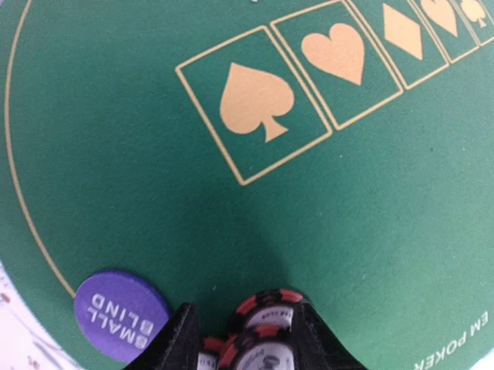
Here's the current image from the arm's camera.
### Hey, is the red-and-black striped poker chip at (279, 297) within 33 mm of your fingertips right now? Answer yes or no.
yes

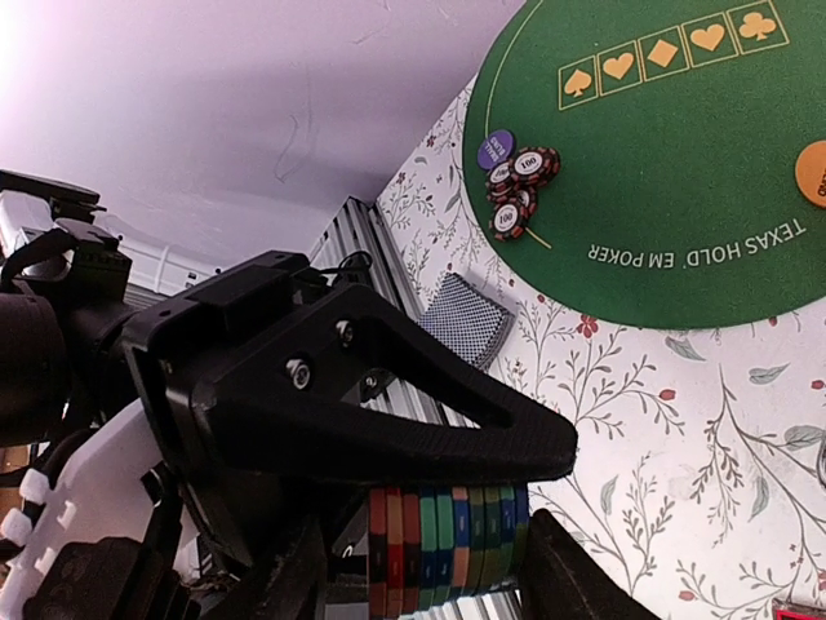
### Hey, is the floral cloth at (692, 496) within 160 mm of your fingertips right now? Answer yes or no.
no

